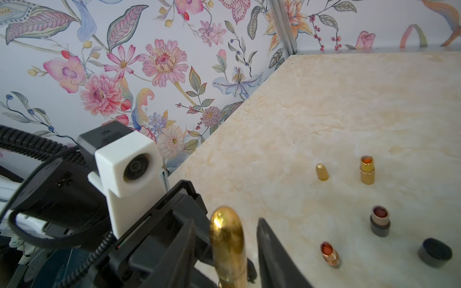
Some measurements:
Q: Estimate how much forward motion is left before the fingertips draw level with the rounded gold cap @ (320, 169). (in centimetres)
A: 18.6
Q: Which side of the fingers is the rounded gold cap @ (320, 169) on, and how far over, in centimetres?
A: 17.8 to the right
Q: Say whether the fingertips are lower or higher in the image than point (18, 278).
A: higher
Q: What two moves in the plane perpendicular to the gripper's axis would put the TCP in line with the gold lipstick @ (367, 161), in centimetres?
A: 21.9 to the right, 5.4 down
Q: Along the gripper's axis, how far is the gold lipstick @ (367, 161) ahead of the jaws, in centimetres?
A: 14.8
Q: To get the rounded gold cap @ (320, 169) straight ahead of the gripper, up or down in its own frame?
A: down
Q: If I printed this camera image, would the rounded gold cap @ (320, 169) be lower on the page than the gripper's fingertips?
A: no
